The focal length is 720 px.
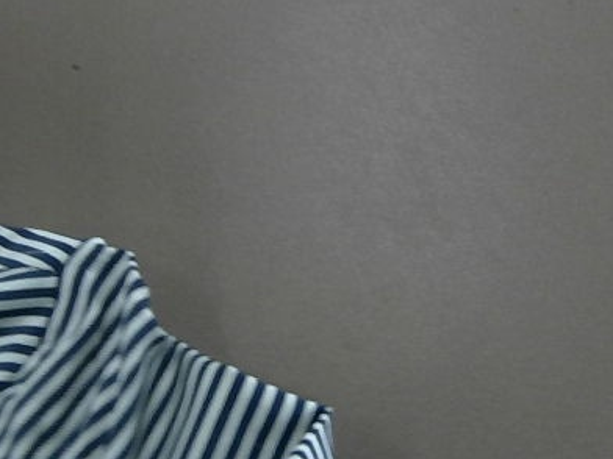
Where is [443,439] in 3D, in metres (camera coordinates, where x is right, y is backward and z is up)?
(0.039, -0.214, -0.061)

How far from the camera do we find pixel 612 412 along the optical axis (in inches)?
8.54

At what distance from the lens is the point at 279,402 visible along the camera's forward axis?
20.0cm

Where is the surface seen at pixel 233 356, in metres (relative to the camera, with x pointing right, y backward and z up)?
(-0.023, -0.225, -0.040)

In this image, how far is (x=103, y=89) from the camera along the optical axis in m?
0.267

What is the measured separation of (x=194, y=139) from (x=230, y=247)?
4.5 centimetres

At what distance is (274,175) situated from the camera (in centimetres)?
25.1

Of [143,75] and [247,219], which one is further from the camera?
[143,75]

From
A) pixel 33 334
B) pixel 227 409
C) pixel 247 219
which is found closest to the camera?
pixel 227 409

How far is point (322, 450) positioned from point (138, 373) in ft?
0.204

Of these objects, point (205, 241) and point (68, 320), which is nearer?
point (68, 320)

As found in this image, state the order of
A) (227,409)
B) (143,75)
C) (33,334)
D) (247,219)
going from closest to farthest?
(227,409) → (33,334) → (247,219) → (143,75)

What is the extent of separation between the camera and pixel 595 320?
0.749 ft

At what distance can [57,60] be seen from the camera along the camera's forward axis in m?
0.273

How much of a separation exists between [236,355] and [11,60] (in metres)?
0.149

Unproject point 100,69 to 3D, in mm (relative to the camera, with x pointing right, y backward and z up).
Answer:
(-79, -271, 62)

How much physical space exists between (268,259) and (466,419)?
0.254ft

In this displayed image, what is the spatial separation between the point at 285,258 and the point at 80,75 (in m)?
0.110

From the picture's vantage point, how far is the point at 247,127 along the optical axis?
259 millimetres

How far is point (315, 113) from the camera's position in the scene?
10.29 inches

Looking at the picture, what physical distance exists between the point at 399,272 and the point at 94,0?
0.165 metres

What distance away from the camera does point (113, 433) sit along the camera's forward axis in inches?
8.29

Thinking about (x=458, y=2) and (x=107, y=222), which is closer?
(x=107, y=222)
